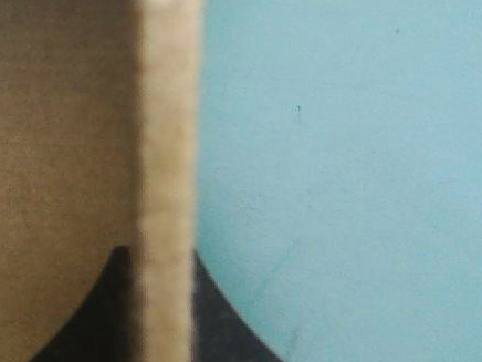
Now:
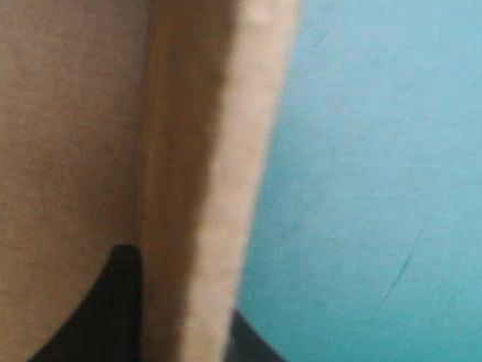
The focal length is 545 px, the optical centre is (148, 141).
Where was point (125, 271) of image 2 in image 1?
on the gripper
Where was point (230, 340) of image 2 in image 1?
on the gripper
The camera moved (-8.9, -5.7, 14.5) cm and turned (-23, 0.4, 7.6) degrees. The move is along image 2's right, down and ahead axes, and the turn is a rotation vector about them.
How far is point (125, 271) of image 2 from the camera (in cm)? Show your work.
Match in image 1: it moves with the camera, so can't triangulate
Estimated depth ≈ 10.4 cm
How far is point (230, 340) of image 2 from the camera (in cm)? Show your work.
Match in image 1: it moves with the camera, so can't triangulate
Estimated depth ≈ 8.1 cm
